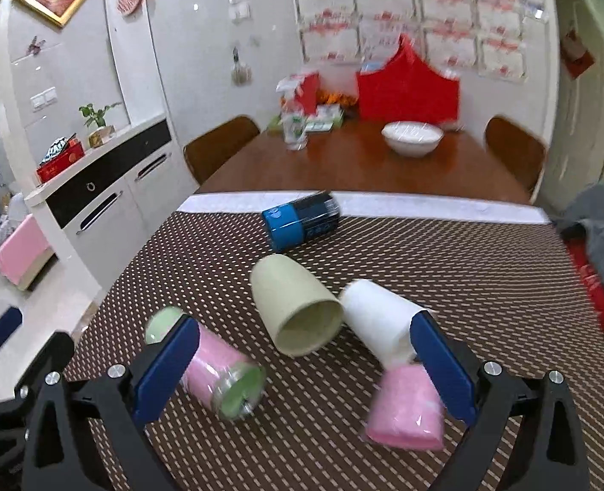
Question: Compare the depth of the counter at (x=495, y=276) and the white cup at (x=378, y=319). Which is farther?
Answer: the counter

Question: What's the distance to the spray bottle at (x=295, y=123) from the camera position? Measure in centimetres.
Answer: 72.6 centimetres

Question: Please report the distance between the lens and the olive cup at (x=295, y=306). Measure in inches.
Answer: 9.4 inches

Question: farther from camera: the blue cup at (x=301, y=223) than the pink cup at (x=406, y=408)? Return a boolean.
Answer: true

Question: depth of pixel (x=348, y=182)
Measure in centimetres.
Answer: 56.8 centimetres

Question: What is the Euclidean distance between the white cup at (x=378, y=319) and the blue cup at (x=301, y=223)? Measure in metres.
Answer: 0.198 metres

